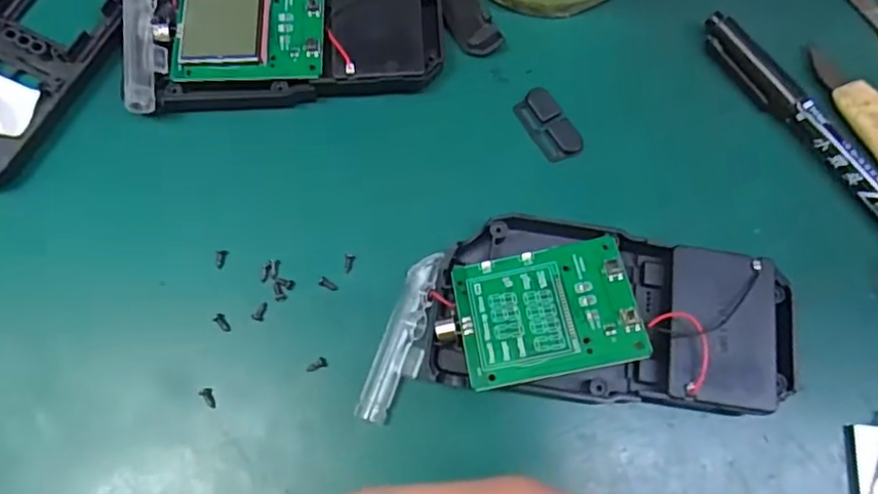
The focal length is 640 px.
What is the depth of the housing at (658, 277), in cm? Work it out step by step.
Endpoints: (379, 343), (795, 332)
Actual span: about 13.7 cm
Span in the image = sqrt((795 - 379)^2 + (343 - 332)^2) = 416 px
Distance = focal length * actual span / span in the image = 640 * 13.7 / 416 = 21.1 cm
